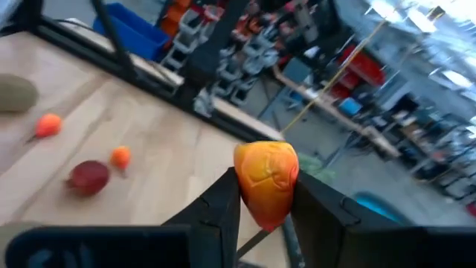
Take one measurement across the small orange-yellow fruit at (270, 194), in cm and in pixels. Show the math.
Actual size ≈ 3.5 cm
Edges: (262, 141), (276, 226)
Size in pixels = √((276 - 262)² + (226 - 141)²) = 86 px
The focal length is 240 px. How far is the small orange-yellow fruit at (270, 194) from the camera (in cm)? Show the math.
Distance = focal length · actual size / size in pixels = 240 · 3.5 / 86 = 9.8 cm
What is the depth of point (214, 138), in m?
0.62
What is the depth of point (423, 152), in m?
5.06
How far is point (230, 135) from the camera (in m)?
0.68
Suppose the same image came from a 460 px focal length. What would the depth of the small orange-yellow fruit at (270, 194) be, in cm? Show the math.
Distance = focal length · actual size / size in pixels = 460 · 3.5 / 86 = 18.7 cm
